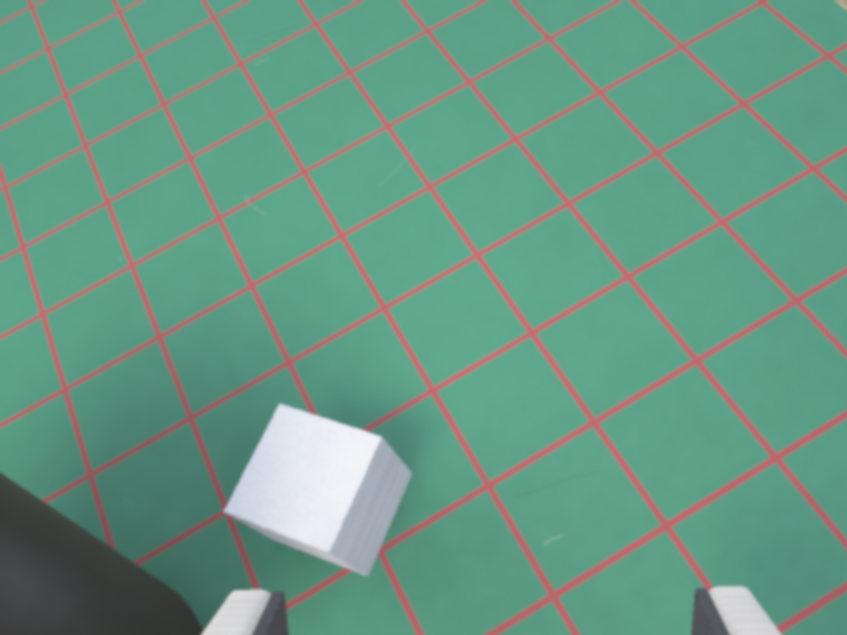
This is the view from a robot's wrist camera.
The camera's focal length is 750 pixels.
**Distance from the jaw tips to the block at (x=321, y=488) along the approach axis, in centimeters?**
4

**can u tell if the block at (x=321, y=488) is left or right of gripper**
left

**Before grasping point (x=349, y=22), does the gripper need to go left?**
yes

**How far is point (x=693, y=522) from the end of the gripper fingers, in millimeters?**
72

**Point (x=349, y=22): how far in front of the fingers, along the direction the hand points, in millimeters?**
196

